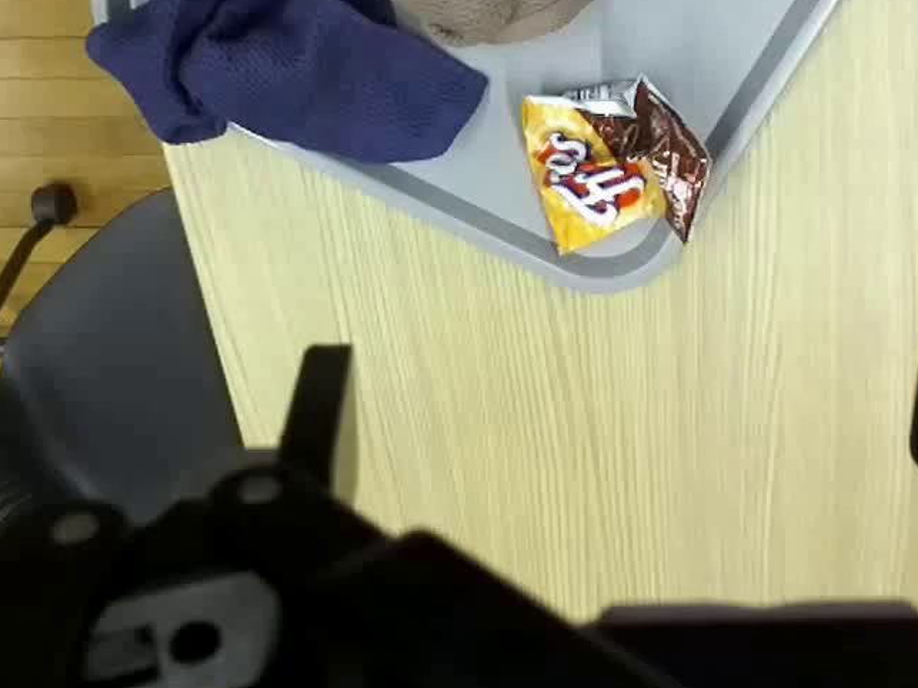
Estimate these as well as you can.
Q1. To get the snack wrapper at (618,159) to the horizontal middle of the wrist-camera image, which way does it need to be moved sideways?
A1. left

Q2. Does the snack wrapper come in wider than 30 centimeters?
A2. no

